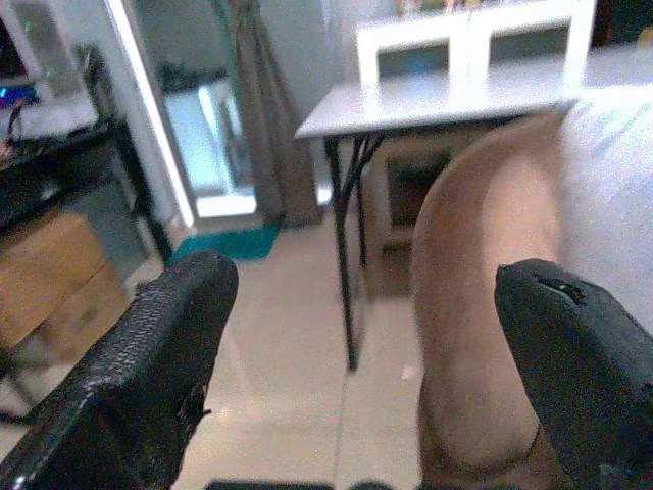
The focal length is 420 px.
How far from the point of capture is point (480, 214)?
1.760ft

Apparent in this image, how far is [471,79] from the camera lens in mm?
1097

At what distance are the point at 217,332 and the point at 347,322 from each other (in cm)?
102.1

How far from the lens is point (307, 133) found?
864 mm

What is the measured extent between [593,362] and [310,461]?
1017 mm

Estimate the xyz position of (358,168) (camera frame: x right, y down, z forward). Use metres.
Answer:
(0.063, -0.186, 1.051)

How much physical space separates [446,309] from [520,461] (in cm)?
21.8

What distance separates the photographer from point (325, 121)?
917 millimetres

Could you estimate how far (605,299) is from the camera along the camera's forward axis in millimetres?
74

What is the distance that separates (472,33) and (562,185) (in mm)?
854

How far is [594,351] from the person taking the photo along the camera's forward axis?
0.216ft

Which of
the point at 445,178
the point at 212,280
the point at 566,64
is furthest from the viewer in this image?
the point at 566,64

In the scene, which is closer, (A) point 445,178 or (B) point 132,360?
(B) point 132,360

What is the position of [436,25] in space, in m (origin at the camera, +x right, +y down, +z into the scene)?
(0.309, -0.658, 1.261)

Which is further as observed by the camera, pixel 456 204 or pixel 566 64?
pixel 566 64

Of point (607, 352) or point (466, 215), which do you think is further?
point (466, 215)

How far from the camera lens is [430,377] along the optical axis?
18.86 inches

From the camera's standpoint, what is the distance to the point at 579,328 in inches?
2.77

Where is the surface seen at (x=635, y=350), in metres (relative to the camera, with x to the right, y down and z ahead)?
(0.046, 0.016, 0.063)

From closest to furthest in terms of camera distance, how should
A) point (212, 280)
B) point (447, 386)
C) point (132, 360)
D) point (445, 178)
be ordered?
point (132, 360) → point (212, 280) → point (447, 386) → point (445, 178)

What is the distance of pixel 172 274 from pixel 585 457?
3.17 inches

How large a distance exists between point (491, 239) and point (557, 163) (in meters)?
0.205

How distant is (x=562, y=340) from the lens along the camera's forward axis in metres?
0.074
